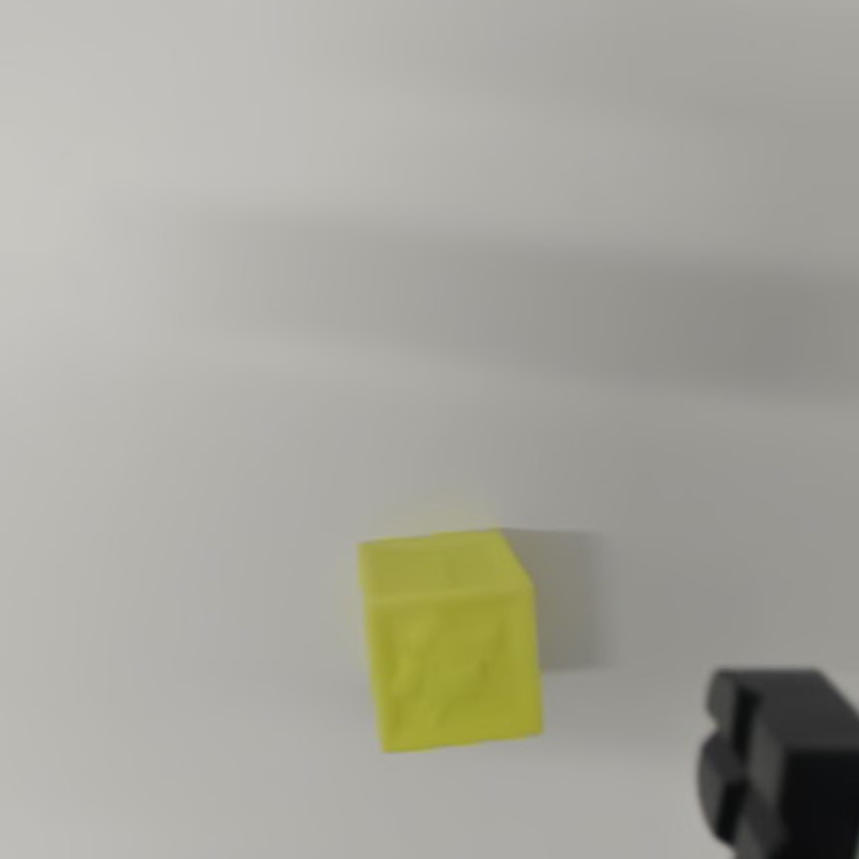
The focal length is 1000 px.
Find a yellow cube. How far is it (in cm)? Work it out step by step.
Pixel: (451, 610)
Opposite edges: (441, 534), (464, 743)
Span in pixels = sqrt((464 - 441)^2 + (743 - 534)^2) = 210 px
Real span ≈ 7.2 cm
Depth = focal length * real span / span in pixels = 1000 * 7.2 / 210 = 34.3 cm
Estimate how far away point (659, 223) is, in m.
0.345
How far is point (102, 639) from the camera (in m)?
0.376
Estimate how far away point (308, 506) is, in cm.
36.5
